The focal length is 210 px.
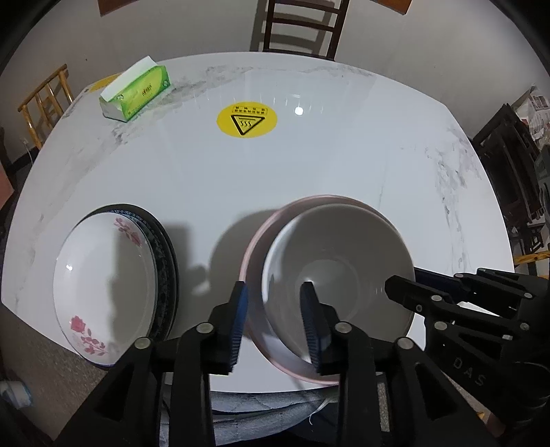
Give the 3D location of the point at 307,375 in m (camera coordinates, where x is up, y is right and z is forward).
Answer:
(-0.098, 0.023, 0.121)

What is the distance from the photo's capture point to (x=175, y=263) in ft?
0.648

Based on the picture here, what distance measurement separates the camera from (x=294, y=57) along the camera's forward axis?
16.51 inches

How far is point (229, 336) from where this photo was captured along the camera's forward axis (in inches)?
2.94

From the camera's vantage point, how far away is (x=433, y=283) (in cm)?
12.0

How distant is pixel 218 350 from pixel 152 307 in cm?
13.3

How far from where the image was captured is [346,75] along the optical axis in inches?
16.17

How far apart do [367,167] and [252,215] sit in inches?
7.65

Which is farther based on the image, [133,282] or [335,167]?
[335,167]

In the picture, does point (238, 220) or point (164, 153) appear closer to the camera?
point (238, 220)

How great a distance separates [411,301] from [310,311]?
71 mm

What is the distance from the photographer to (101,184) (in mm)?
244

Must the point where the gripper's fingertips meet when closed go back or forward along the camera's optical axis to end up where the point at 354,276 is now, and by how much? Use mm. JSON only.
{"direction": "forward", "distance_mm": 37}

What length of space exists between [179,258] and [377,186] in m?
0.287

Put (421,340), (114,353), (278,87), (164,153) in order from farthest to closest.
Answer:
(278,87)
(164,153)
(421,340)
(114,353)

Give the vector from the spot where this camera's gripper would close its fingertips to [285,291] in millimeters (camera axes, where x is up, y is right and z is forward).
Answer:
(-8, 9, 25)

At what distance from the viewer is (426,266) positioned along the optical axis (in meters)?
0.248

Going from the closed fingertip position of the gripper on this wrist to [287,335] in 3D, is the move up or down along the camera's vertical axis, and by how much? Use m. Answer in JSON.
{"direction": "down", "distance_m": 0.026}

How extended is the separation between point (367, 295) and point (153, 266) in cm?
19.4

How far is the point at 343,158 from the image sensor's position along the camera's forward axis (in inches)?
11.62

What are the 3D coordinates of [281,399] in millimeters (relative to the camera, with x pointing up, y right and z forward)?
(-196, 9, 195)

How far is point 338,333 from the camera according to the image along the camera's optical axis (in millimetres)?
74

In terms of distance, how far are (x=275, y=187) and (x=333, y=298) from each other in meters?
0.156

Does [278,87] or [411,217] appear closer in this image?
[411,217]

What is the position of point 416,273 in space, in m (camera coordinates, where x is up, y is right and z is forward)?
(-0.031, 0.110, 0.135)

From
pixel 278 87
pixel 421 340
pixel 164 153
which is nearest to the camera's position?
pixel 421 340

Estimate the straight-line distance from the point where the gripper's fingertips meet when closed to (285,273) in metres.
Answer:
0.026
